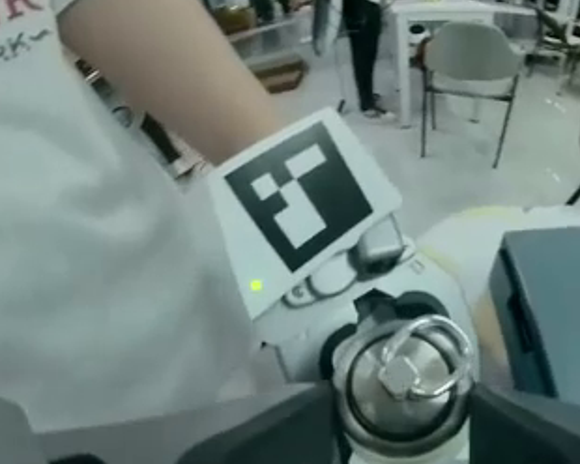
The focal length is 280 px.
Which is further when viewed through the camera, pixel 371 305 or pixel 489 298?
pixel 489 298

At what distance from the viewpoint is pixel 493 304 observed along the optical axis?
20.3 cm

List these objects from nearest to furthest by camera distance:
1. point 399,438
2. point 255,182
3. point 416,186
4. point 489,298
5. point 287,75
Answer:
point 399,438, point 255,182, point 489,298, point 416,186, point 287,75

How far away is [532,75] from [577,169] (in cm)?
156.5

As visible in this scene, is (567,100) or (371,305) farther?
(567,100)

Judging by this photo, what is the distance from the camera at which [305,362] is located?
154 millimetres

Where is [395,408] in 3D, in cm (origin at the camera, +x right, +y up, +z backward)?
(3.5, -6.7, -8.9)

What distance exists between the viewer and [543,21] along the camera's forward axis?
1.52 metres

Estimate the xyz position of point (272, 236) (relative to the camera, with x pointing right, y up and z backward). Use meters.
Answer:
(-0.008, -0.002, -0.131)

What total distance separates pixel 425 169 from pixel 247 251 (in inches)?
60.26

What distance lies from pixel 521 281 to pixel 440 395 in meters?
0.12

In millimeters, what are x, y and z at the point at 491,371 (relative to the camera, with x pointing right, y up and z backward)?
(152, -116, -169)

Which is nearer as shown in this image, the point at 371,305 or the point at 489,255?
the point at 371,305

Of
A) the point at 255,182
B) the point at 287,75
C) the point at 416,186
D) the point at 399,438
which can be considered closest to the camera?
the point at 399,438

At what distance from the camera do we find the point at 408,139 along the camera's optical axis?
163.3 cm

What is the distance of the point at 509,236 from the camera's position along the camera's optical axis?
0.552 feet

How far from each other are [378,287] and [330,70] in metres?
3.22

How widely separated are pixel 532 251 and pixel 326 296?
156mm

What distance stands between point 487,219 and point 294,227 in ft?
0.86

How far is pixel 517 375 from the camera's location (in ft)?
0.48

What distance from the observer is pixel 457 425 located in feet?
0.26

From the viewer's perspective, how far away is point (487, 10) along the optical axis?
108.3 cm

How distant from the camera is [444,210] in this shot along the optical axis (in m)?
1.20
